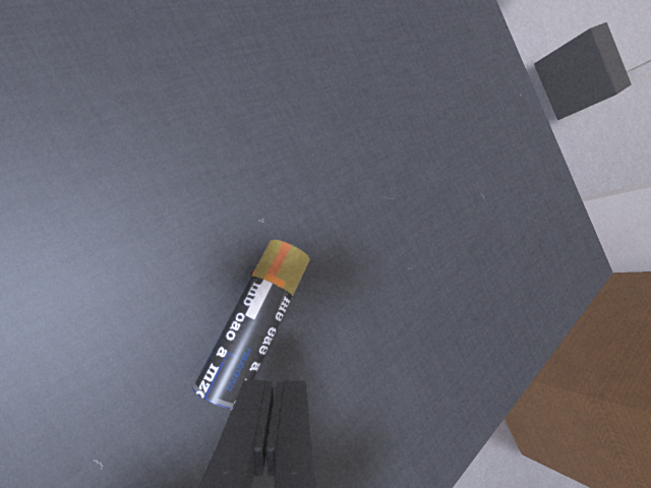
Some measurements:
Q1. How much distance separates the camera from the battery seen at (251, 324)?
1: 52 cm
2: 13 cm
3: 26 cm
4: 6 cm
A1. 2

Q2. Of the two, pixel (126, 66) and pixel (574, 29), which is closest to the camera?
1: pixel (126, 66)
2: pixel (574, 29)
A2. 1

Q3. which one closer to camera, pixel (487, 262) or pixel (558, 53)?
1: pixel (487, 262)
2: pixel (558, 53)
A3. 1

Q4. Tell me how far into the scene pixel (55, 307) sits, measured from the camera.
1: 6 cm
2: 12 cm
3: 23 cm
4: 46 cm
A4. 2

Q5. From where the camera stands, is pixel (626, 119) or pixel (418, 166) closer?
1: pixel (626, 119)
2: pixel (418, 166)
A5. 2

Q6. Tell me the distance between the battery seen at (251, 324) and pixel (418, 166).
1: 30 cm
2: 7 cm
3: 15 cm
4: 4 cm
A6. 3

